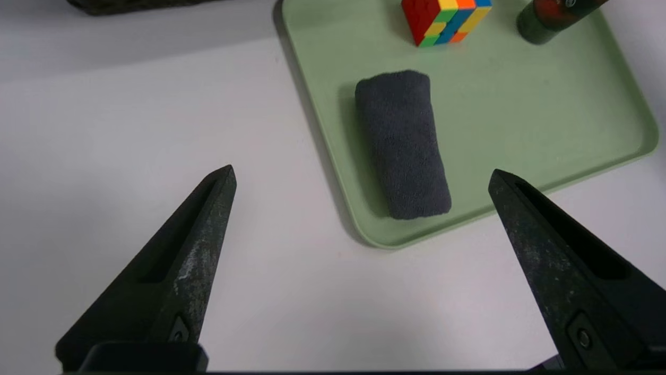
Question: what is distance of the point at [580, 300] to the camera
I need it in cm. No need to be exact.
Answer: 8 cm

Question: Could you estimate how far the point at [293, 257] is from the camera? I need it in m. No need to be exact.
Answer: 0.29 m

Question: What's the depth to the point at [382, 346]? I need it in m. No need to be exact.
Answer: 0.28 m

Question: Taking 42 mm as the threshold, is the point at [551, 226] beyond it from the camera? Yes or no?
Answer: yes

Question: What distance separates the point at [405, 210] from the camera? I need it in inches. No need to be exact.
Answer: 11 in

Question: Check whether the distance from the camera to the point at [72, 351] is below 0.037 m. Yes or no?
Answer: no

